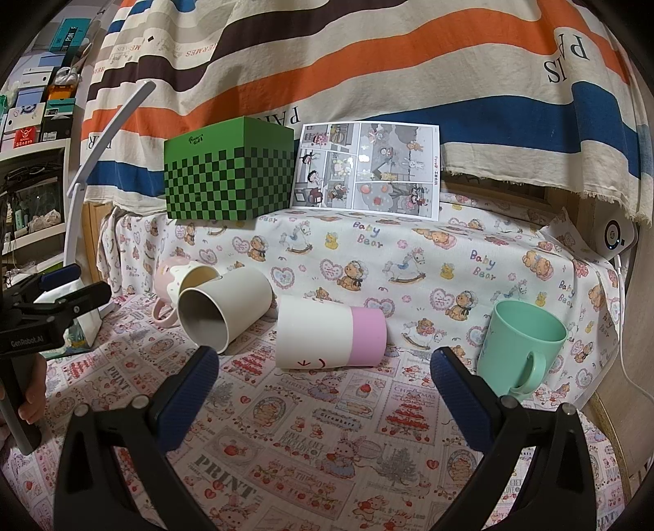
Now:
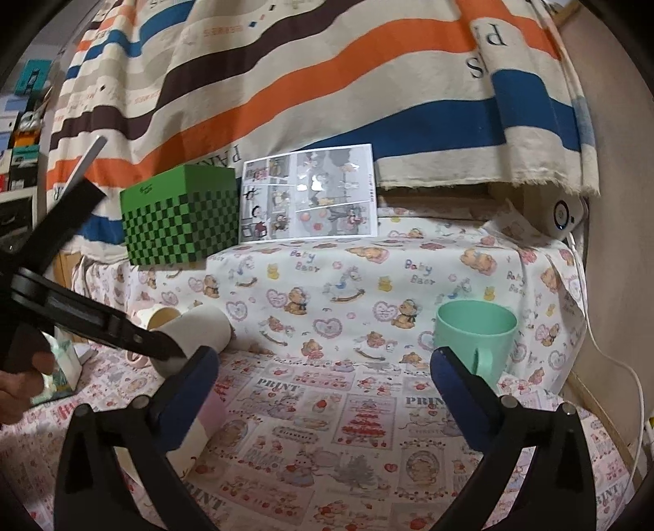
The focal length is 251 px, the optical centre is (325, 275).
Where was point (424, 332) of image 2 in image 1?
[474, 327]
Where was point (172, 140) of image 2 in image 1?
[227, 93]
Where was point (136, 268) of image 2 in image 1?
[173, 221]
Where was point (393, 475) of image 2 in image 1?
[434, 472]
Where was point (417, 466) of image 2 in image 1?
[457, 465]
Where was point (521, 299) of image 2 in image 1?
[568, 311]
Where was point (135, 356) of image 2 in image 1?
[162, 314]
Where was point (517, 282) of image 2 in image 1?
[567, 292]
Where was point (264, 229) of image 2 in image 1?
[319, 195]
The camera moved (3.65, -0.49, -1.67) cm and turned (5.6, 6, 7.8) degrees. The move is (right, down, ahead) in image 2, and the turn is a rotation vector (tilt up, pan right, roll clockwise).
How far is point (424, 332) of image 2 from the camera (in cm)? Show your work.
Same point in image 1: (474, 327)
Lens distortion: too large to triangulate
Estimated depth ≈ 27.7 cm
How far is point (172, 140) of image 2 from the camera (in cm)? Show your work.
Same point in image 1: (227, 93)
Lens distortion: too large to triangulate
Estimated depth ≈ 33.6 cm
